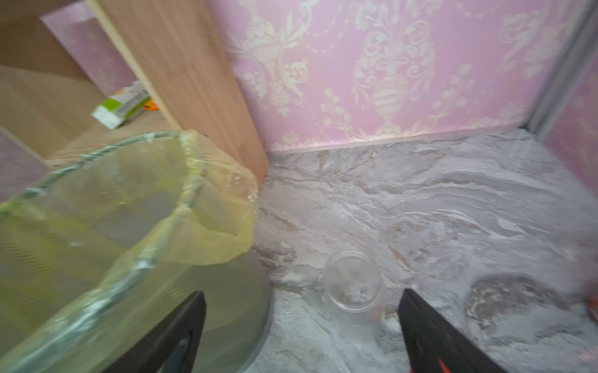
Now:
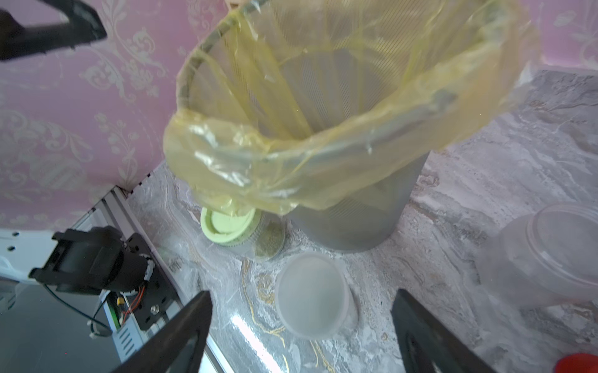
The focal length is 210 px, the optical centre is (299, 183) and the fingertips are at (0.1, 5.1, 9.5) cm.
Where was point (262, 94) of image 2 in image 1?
[70, 263]
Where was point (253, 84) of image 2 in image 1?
[50, 257]
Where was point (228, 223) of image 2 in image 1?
out of view
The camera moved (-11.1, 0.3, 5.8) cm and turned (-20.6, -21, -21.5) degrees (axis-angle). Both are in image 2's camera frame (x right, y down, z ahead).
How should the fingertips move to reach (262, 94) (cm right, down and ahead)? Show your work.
Same point in image 1: (70, 263)
Lens distortion: small
Corrected for the turn = (70, 263) rotated by (20.6, 21, 21.5) degrees = (197, 121)
Parallax in x = 197 - 262 = -65 px
Pixels from centre = 197 - 299 = -102 px
Depth = (focal length * move right - pixels from centre * move ahead) / parallax = (210 * (-11.1) - (-102) * 5.8) / (-65) = (-2331 - (-591.6)) / (-65) = -1739.4 / (-65) = 26.8 cm
Right of the camera ≈ -4.8 cm
Down from the camera ≈ -10.5 cm
Offset = (right, down, depth) - fingertips = (-4.8, -10.5, 26.8) - (0.1, 5.1, 9.5) = (-4.9, -15.6, 17.3) cm
Would the fingertips close on that exact spot? no
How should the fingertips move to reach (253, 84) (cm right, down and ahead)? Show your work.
Same point in image 1: (50, 257)
Lens distortion: small
Corrected for the turn = (50, 257) rotated by (20.6, 21, 21.5) degrees = (186, 112)
Parallax in x = 186 - 253 = -67 px
Pixels from centre = 186 - 299 = -113 px
Depth = (focal length * move right - pixels from centre * move ahead) / parallax = (210 * (-11.1) - (-113) * 5.8) / (-67) = (-2331 - (-655.4)) / (-67) = -1675.6 / (-67) = 25.0 cm
Right of the camera ≈ -5.5 cm
Down from the camera ≈ -11.1 cm
Offset = (right, down, depth) - fingertips = (-5.5, -11.1, 25.0) - (0.1, 5.1, 9.5) = (-5.6, -16.2, 15.5) cm
Would the fingertips close on that exact spot? no
